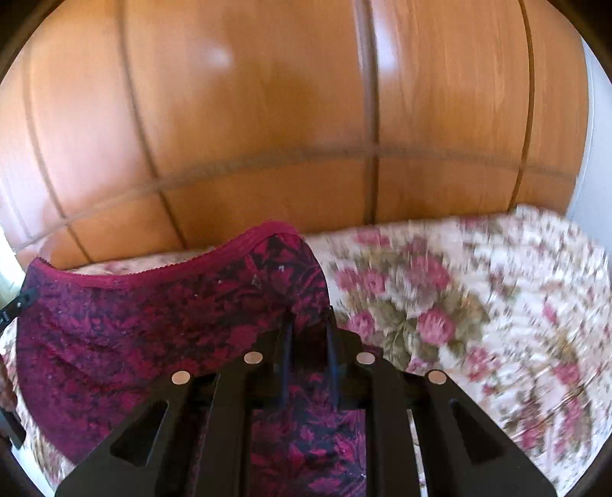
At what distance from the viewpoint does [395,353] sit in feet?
0.800

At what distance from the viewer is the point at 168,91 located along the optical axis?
10.40 inches

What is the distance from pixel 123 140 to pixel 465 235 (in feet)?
2.235

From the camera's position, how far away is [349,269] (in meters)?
0.344

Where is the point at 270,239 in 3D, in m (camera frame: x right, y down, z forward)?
(-0.018, -0.008, 0.117)

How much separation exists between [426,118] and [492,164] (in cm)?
20.3

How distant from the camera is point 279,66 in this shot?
0.262 m

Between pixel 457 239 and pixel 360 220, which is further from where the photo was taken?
pixel 360 220

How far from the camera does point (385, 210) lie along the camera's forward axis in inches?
17.31

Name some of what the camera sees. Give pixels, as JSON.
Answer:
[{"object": "garment", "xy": [153, 325]}]

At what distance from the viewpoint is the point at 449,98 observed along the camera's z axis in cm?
28.1

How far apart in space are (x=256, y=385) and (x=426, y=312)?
274 millimetres

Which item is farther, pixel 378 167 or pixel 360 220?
pixel 360 220

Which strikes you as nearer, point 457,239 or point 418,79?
point 418,79

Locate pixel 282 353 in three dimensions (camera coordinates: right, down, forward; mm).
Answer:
(-9, 37, 82)

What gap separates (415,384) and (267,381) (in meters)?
0.052

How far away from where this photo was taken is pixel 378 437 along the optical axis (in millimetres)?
44

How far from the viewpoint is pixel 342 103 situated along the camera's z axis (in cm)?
30.5
